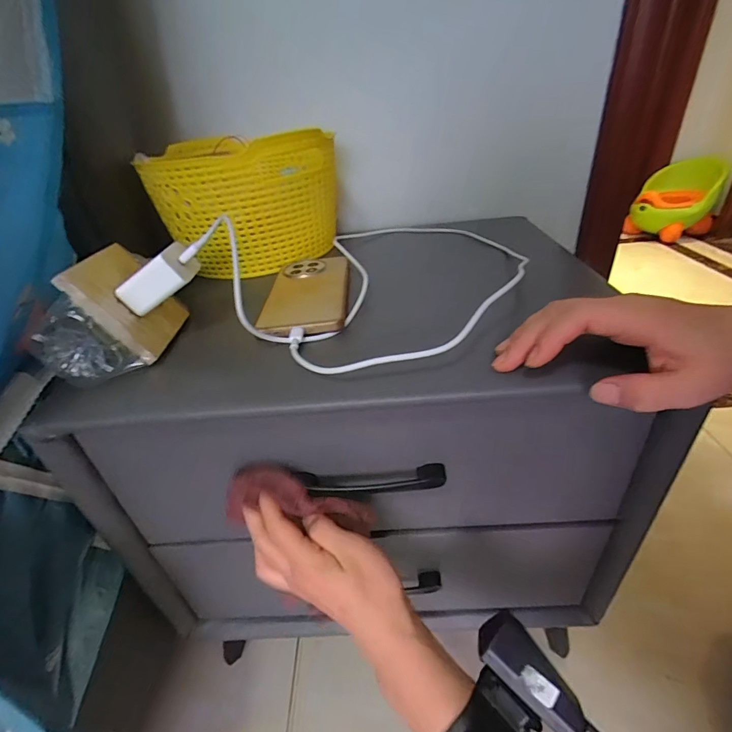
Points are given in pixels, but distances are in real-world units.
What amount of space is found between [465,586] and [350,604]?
20.9cm

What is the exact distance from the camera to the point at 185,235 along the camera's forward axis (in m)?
0.45

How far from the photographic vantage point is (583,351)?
0.27 m

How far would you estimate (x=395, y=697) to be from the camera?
0.865 feet

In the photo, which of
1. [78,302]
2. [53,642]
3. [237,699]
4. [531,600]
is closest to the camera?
[78,302]

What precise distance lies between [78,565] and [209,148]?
0.53 meters

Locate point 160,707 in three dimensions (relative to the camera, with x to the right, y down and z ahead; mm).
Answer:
(-269, 447, 520)

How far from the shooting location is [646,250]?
1.84 m

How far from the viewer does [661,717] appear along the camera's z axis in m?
0.47

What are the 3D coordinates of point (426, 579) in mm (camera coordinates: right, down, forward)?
(62, 221, 411)

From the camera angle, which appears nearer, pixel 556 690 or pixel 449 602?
pixel 556 690

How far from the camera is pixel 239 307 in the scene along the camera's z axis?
289mm

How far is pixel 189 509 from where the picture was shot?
36.8 cm

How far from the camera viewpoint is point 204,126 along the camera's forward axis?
2.155ft

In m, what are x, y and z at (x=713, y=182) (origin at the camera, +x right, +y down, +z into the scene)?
(1.621, -0.858, 1.856)

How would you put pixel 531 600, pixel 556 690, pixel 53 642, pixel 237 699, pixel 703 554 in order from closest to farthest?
pixel 556 690 < pixel 53 642 < pixel 531 600 < pixel 237 699 < pixel 703 554

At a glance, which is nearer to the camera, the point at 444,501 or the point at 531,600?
the point at 444,501

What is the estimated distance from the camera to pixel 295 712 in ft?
1.66

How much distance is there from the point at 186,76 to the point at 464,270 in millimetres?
495

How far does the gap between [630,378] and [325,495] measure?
226mm

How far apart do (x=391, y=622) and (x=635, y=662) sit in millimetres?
462

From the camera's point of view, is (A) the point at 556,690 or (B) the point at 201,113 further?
(B) the point at 201,113

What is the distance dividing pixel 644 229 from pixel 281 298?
2.22m
